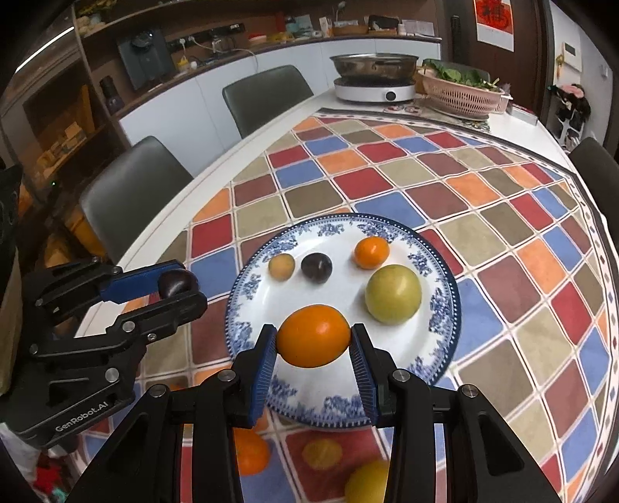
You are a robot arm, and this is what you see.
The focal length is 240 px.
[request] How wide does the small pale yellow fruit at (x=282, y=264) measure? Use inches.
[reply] My estimate is 1.0 inches.
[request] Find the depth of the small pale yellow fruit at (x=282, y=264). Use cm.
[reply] I'd say 22.9 centimetres.
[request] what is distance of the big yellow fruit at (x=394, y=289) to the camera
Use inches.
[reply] The camera is 6.8 inches from the big yellow fruit at (x=394, y=289).
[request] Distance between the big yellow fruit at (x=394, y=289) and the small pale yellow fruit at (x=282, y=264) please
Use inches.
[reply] Around 4.3 inches, point to point.
